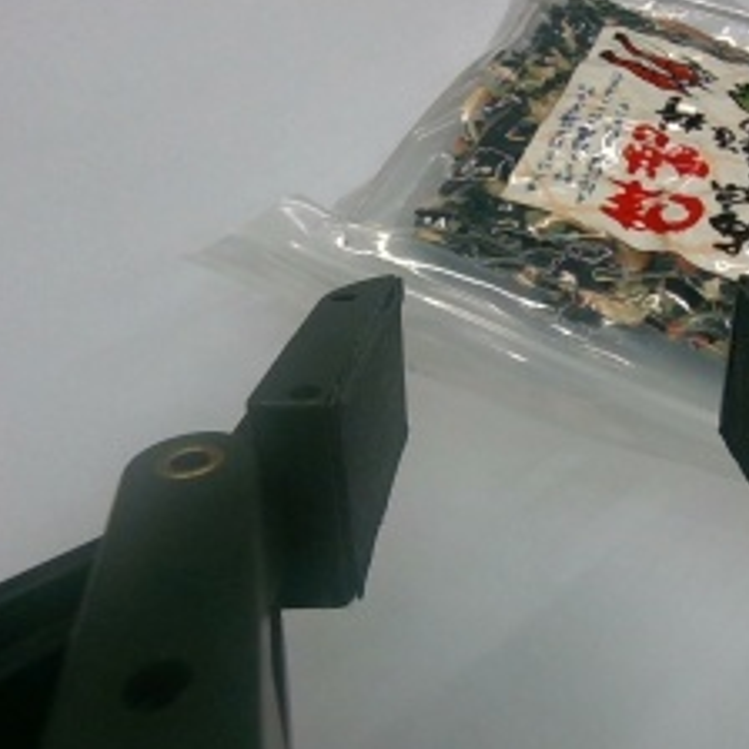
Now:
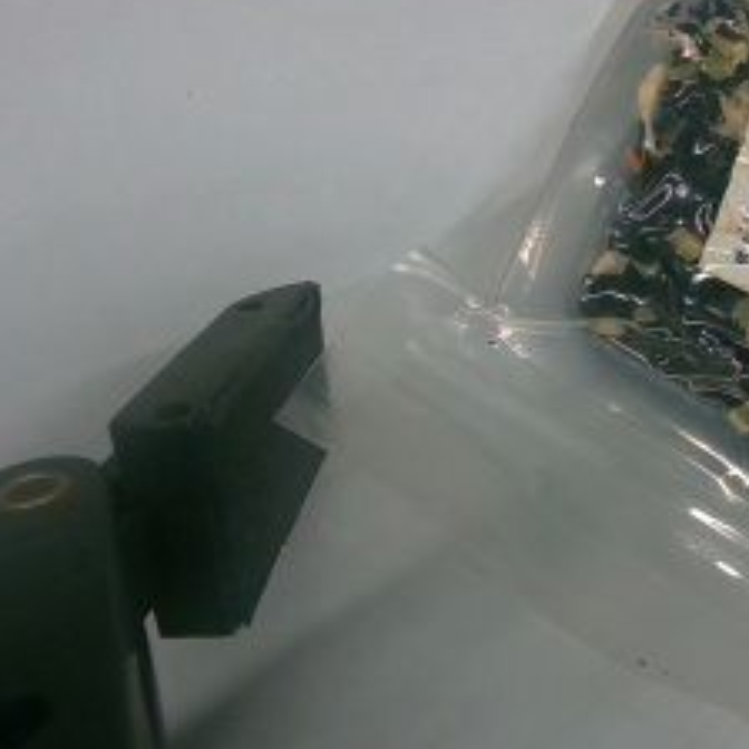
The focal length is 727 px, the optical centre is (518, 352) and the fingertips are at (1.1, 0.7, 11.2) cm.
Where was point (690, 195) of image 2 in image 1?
[499, 159]
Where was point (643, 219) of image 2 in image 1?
[461, 175]
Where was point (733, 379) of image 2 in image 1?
[520, 256]
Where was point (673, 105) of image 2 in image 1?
[492, 110]
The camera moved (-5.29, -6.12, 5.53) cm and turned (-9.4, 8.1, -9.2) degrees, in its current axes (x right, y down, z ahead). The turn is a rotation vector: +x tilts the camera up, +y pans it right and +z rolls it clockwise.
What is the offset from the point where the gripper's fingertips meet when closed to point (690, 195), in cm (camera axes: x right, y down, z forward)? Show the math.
Match in image 1: (499, 159)
Lens distortion: small
With the camera's turn undone = (499, 159) rotated by (9.4, -8.1, 9.2) degrees = (435, 12)
Shift in x = 435 - 690 = -255 px
Pixels from centre = 435 - 518 = -83 px
Depth = (focal length · move right - pixels from centre · move ahead) / shift = (727 · (-5.29) - (-83) · 5.53) / (-255) = (-3845.83 - (-458.99)) / (-255) = -3386.84 / (-255) = 13.3 cm
Right of the camera = (x - centre x) · depth / focal length = (690 - 518) · 13.3 / 727 = 3.1 cm
Down from the camera = (y - centre y) · depth / focal length = (195 - 352) · 13.3 / 727 = -2.9 cm
From the fingertips = (right, down, depth) - fingertips = (3.1, -2.9, 13.3) - (1.1, 0.7, 11.2) = (2.0, -3.6, 2.1) cm
Between the fingers? no
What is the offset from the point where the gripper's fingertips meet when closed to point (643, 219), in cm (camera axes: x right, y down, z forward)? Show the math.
Match in image 1: (461, 175)
Lens distortion: small
With the camera's turn undone = (461, 175) rotated by (9.4, -8.1, 9.2) degrees = (391, 21)
Shift in x = 391 - 643 = -252 px
Pixels from centre = 391 - 518 = -127 px
Depth = (focal length · move right - pixels from centre · move ahead) / shift = (727 · (-5.29) - (-127) · 5.53) / (-252) = (-3845.83 - (-702.31)) / (-252) = -3143.52 / (-252) = 12.5 cm
Right of the camera = (x - centre x) · depth / focal length = (643 - 518) · 12.5 / 727 = 2.1 cm
Down from the camera = (y - centre y) · depth / focal length = (219 - 352) · 12.5 / 727 = -2.3 cm
From the fingertips = (right, down, depth) - fingertips = (2.1, -2.3, 12.5) - (1.1, 0.7, 11.2) = (1.0, -3.0, 1.3) cm
Between the fingers? no
